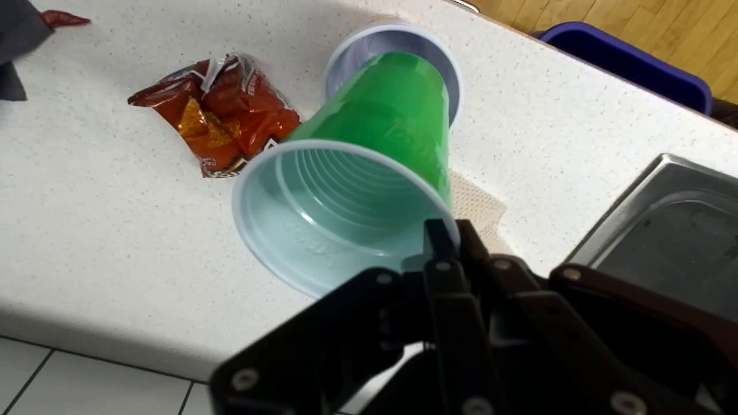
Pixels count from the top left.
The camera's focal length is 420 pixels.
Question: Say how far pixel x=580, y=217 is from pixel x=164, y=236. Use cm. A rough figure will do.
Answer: 49

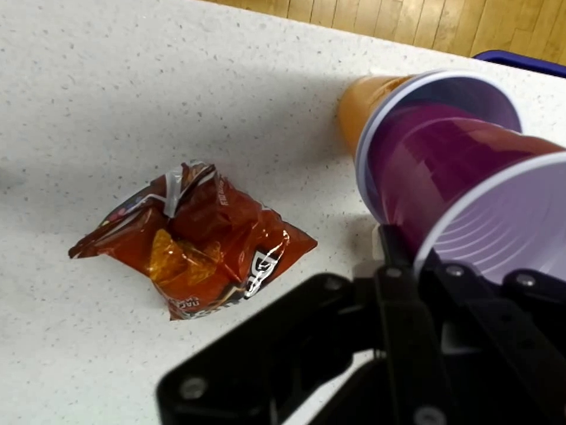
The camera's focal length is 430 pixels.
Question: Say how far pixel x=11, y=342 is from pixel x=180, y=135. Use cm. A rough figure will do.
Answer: 23

